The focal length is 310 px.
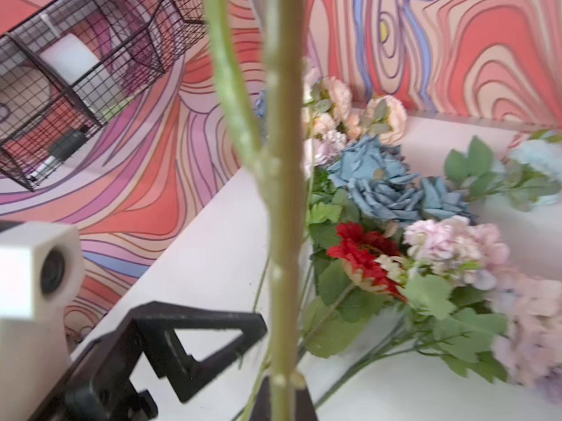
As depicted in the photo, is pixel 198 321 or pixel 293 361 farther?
pixel 198 321

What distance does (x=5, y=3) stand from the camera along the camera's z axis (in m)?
0.427

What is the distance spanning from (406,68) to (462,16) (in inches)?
4.85

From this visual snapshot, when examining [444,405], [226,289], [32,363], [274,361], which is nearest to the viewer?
[274,361]

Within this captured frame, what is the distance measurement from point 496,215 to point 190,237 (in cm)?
51.8

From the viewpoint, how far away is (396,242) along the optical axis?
34.2cm

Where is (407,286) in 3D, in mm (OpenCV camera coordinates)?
(109, 62, 266)

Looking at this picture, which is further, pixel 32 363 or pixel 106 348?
pixel 106 348

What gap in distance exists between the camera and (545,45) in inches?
16.42

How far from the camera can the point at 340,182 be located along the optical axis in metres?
0.391

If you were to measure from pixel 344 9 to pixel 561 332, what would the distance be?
22.48 inches

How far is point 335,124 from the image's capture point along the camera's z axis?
0.526 m

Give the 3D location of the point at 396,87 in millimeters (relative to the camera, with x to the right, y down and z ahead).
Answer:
(230, -230, 618)

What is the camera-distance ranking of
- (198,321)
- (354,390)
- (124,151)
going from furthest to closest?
1. (124,151)
2. (354,390)
3. (198,321)

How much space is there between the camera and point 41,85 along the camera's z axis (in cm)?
46.7

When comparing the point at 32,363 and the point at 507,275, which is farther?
the point at 507,275

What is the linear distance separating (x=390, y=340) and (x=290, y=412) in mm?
293

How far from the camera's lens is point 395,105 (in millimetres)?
534

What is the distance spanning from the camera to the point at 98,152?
0.569 meters

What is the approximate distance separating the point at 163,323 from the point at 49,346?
0.059 m

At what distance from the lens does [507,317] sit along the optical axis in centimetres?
24.9

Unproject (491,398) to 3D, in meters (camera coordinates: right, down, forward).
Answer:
(0.205, 0.172, 0.298)

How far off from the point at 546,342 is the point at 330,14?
0.601m
